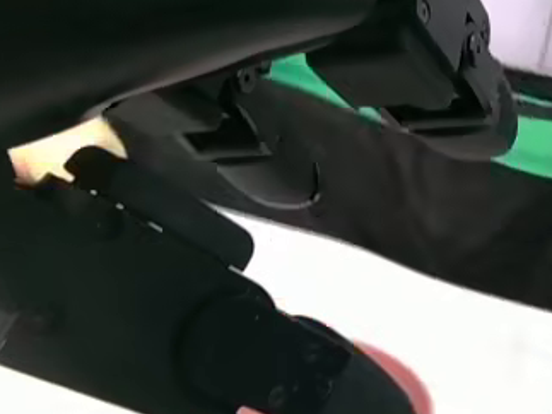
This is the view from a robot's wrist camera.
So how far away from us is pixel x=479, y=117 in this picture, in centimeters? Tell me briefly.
The distance from the camera to pixel x=479, y=117 is 13 centimeters.
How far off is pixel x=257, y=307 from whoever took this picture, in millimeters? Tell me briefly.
Pixel x=257, y=307 lies at roughly 107 millimeters from the camera.
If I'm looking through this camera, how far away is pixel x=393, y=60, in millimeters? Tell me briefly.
Along the camera's viewing axis, pixel x=393, y=60 is 118 millimeters out.
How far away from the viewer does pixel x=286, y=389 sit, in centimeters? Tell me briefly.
In this image, the depth of pixel x=286, y=389 is roughly 11 centimeters.
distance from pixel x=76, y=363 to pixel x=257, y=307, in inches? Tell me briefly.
The straight-line distance between pixel x=76, y=363 and pixel x=257, y=307 is 1 inch.
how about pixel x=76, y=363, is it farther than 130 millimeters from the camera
No
